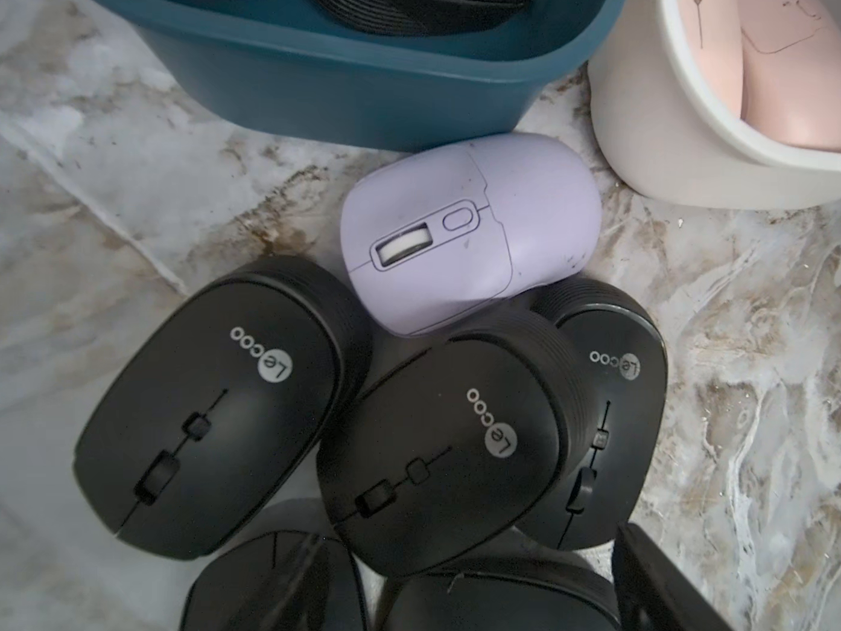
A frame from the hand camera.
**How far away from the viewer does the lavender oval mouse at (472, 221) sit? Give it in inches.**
5.3 inches

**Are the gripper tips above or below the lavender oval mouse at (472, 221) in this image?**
below

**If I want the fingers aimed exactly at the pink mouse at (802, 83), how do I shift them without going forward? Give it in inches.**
5.8 inches right, 3.7 inches up

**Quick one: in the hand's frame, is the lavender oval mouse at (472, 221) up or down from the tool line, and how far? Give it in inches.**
2.1 inches up

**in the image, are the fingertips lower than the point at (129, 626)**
no

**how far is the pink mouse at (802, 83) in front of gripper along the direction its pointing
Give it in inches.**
5.4 inches

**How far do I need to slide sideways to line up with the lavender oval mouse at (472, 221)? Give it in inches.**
0.1 inches right

